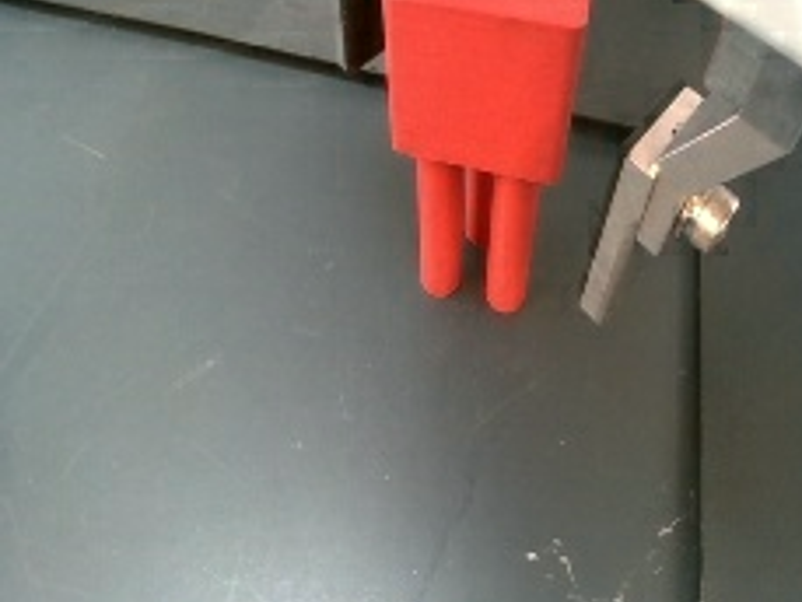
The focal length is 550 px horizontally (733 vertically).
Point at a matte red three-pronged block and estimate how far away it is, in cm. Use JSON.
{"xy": [488, 1], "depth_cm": 13.6}
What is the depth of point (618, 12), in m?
0.240
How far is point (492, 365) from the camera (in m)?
0.202
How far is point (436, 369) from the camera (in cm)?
20.2
